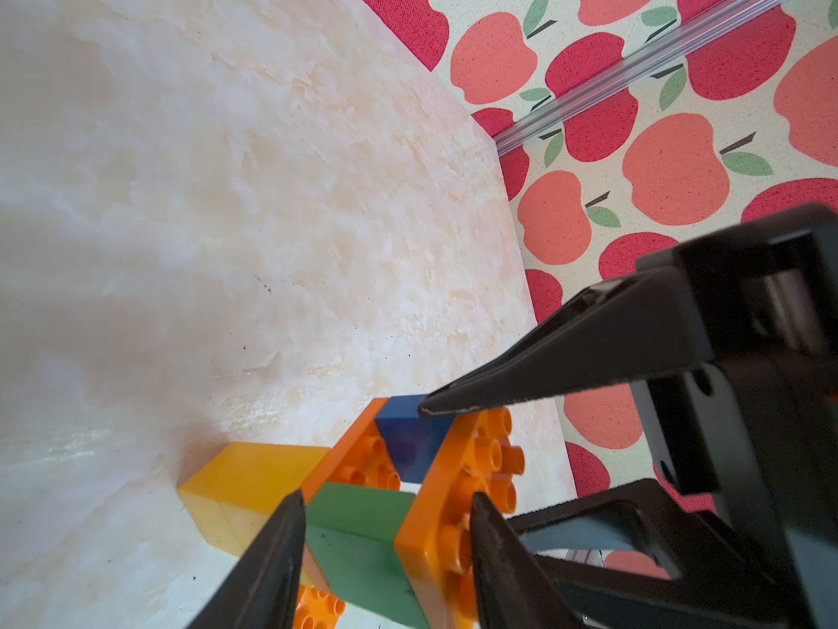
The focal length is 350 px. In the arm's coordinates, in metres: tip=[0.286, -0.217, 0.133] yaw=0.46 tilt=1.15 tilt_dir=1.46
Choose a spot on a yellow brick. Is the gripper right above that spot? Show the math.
Yellow brick: pixel (243, 479)
Going straight down, the gripper lands at: (386, 506)
Gap right in the image ≈ 0.003 m
Gap up in the image ≈ 0.005 m
Image right, in the arm's axes = (cos(yaw), sin(yaw)) = (cos(0.46), sin(0.46)) = (0.896, 0.444)
Image up, in the arm's axes = (-sin(yaw), cos(yaw)) = (-0.444, 0.896)
Move = gap right · image right + gap up · image up = 0.003 · (0.896, 0.444) + 0.005 · (-0.444, 0.896) = (0.000, 0.006) m
New position = tip + move = (0.286, -0.217) + (0.000, 0.006) = (0.286, -0.211) m
Distance to move = √(0.000² + 0.006²) = 0.006 m
Lined up (within 0.02 m)? 0.006 < 0.02, so yes
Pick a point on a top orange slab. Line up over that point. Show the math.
Top orange slab: pixel (450, 479)
Going straight down, the gripper lands at: (386, 506)
Gap right in the image ≈ 0.008 m
Gap up in the image ≈ 0.006 m
Image right, in the arm's axes = (cos(yaw), sin(yaw)) = (cos(0.46), sin(0.46)) = (0.896, 0.444)
Image up, in the arm's axes = (-sin(yaw), cos(yaw)) = (-0.444, 0.896)
Move = gap right · image right + gap up · image up = 0.008 · (0.896, 0.444) + 0.006 · (-0.444, 0.896) = (0.005, 0.009) m
New position = tip + move = (0.286, -0.217) + (0.005, 0.009) = (0.291, -0.208) m
Distance to move = √(0.005² + 0.009²) = 0.010 m
Lined up before the move (within 0.02 m)? 0.010 < 0.02, so yes
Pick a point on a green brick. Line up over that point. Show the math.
Green brick: pixel (358, 516)
Going straight down, the gripper lands at: (386, 506)
Gap right in the image ≈ -0.005 m
Gap up in the image ≈ -0.002 m
Image right, in the arm's axes = (cos(yaw), sin(yaw)) = (cos(0.46), sin(0.46)) = (0.896, 0.444)
Image up, in the arm's axes = (-sin(yaw), cos(yaw)) = (-0.444, 0.896)
Move = gap right · image right + gap up · image up = -0.005 · (0.896, 0.444) + (-0.002) · (-0.444, 0.896) = (-0.004, -0.004) m
New position = tip + move = (0.286, -0.217) + (-0.004, -0.004) = (0.282, -0.221) m
Distance to move = √((-0.004)² + (-0.004)²) = 0.006 m
Lined up before the move (within 0.02 m)? 0.006 < 0.02, so yes
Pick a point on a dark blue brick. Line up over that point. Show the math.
Dark blue brick: pixel (407, 444)
Going straight down, the gripper lands at: (386, 506)
Gap right in the image ≈ 0.029 m
Gap up in the image ≈ 0.017 m
Image right, in the arm's axes = (cos(yaw), sin(yaw)) = (cos(0.46), sin(0.46)) = (0.896, 0.444)
Image up, in the arm's axes = (-sin(yaw), cos(yaw)) = (-0.444, 0.896)
Move = gap right · image right + gap up · image up = 0.029 · (0.896, 0.444) + 0.017 · (-0.444, 0.896) = (0.018, 0.028) m
New position = tip + move = (0.286, -0.217) + (0.018, 0.028) = (0.304, -0.189) m
Distance to move = √(0.018² + 0.028²) = 0.033 m
Lined up before the move (within 0.02 m)? 0.033 ≥ 0.02, so no
